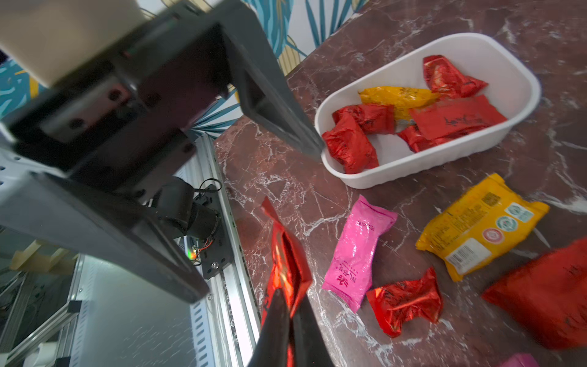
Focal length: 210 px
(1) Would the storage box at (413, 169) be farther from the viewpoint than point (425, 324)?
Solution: Yes
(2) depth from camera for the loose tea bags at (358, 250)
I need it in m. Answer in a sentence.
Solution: Measured from the camera, the loose tea bags at (358, 250) is 0.267 meters away.
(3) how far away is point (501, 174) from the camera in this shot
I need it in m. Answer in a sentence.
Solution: The distance from the camera to point (501, 174) is 0.254 meters.
